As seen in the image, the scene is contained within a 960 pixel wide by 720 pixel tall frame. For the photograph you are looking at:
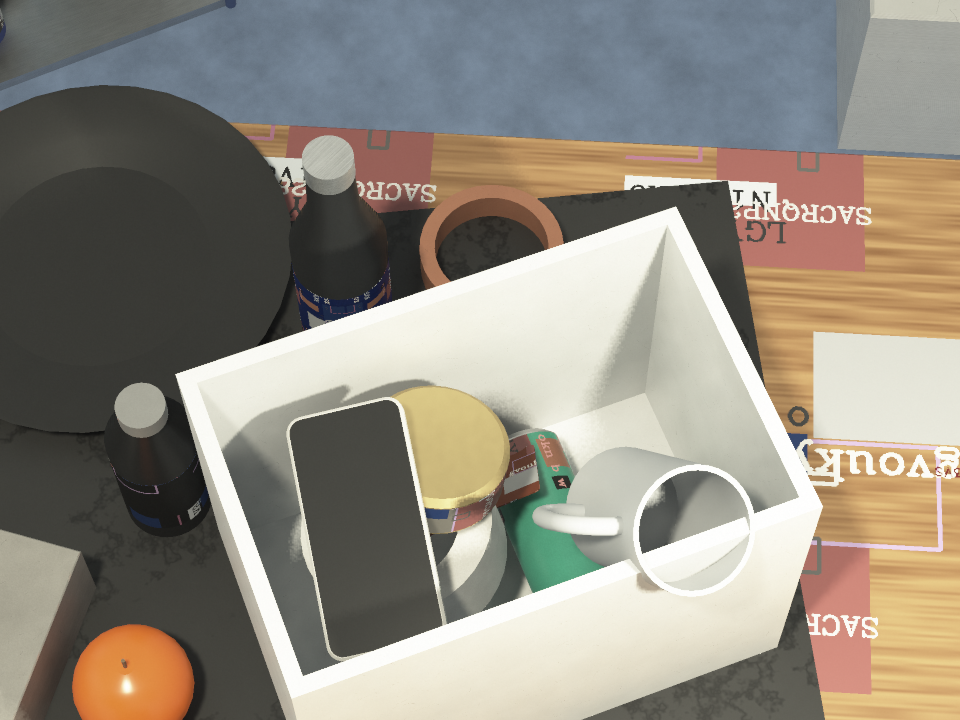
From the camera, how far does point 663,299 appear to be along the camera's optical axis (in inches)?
53.61

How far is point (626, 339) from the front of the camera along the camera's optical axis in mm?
1409

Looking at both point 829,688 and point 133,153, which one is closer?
point 829,688

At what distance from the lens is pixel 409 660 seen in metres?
1.185

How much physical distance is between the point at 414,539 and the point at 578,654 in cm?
11.4

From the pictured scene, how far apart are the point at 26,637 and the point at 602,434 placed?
388 mm

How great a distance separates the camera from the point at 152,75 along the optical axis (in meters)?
2.719

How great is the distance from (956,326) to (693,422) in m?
0.233

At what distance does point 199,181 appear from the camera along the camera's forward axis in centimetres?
155.9

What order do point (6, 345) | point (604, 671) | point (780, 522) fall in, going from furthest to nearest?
point (6, 345) → point (604, 671) → point (780, 522)

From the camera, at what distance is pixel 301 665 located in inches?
55.34

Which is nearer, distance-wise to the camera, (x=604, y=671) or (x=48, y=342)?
(x=604, y=671)

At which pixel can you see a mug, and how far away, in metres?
(665, 517), 1.299 metres

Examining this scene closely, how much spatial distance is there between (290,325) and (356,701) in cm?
37.4

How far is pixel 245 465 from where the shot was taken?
1.364 metres

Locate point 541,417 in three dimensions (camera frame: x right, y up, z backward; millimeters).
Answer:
(40, -37, -1463)

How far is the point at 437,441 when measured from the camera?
1.301m

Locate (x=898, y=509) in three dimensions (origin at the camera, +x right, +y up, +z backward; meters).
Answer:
(0.268, -0.096, -1.455)
